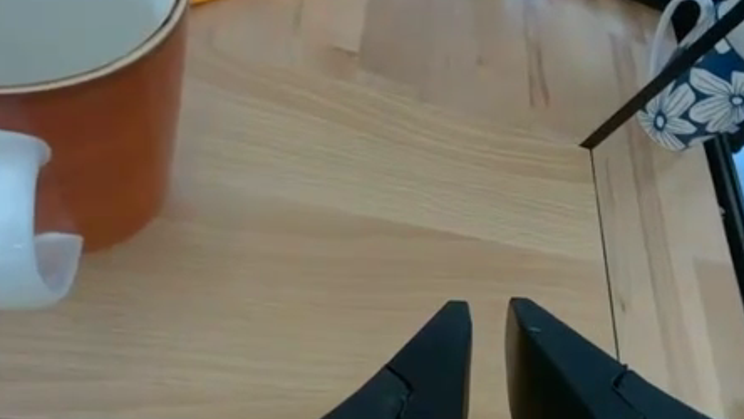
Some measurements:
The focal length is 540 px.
How far would the fingers have to move in a straight line to touch the blue-and-white flowered ceramic mug at (726, 89)? Give it in centimetres.
Answer:
38.6cm
Left or right: which way must the jaws travel to line up with the white handle at (19, 263)?
Answer:
Left
how much further does the gripper need to advance to be level with the white handle at (19, 263)
Give it in centimetres.
Answer:
2.4cm
Up-down offset from the TCP line to the white handle at (19, 263), per the wrist camera? Give it in centimetres.
Answer:
Up: 0.2cm
